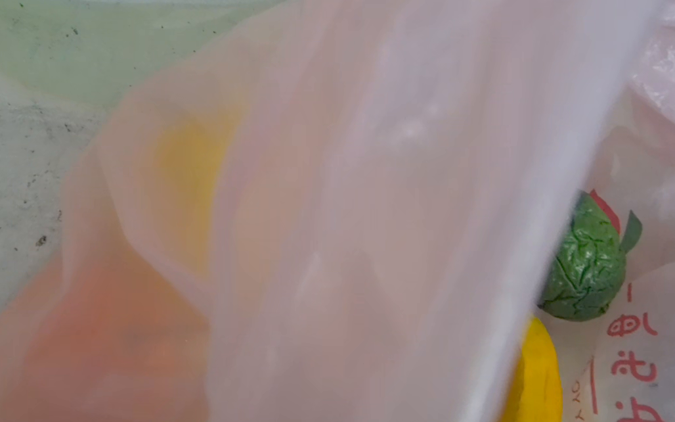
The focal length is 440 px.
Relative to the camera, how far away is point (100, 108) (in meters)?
0.177

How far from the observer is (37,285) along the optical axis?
15.2 centimetres

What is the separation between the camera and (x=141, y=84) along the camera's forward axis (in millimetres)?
187

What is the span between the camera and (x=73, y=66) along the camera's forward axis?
17.6cm

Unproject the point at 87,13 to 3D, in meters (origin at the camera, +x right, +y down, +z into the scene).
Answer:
(-0.114, -0.084, 0.184)

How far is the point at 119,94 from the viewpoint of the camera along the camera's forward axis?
182mm

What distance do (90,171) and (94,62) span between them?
0.049m

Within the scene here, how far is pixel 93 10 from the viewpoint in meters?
0.186

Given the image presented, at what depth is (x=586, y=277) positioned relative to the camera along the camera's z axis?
21.4cm

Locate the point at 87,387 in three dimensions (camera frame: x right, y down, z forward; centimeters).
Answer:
(-8.4, 5.4, 15.0)

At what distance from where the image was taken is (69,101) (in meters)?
0.172

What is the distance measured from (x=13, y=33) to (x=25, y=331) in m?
0.112

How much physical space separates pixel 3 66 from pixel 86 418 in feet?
0.420

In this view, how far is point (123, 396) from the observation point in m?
0.155

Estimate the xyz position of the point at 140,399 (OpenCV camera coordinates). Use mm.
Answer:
(-68, 59, 156)
